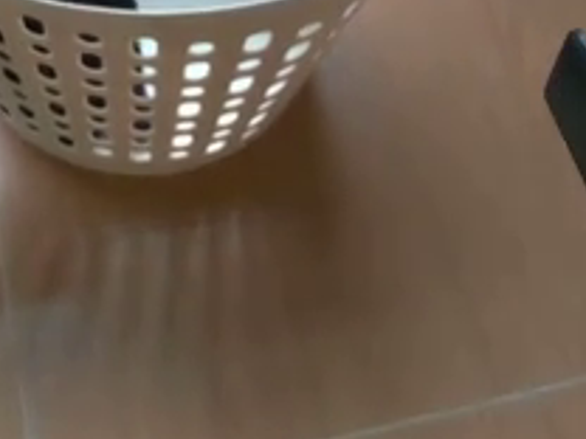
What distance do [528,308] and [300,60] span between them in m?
0.315

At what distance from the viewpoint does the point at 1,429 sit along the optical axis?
27.27 inches

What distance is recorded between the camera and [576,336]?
792mm

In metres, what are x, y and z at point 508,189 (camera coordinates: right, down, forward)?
(0.180, -0.028, 0.820)

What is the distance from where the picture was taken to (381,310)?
77.0cm

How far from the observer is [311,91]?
81.7cm

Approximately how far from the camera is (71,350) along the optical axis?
0.718 metres

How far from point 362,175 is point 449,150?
0.270 feet

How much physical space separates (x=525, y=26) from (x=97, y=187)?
0.421 m

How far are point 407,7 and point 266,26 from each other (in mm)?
361

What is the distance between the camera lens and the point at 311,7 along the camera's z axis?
526 millimetres

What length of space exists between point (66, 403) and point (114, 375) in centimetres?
4.2

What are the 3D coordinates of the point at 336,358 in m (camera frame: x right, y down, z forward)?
(0.031, 0.108, 0.752)

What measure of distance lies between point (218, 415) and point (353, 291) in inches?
5.84

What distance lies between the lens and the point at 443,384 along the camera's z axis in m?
0.759

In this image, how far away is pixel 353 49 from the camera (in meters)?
0.836

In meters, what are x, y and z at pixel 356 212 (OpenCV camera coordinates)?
(0.050, -0.008, 0.791)

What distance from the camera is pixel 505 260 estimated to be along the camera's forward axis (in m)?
0.800
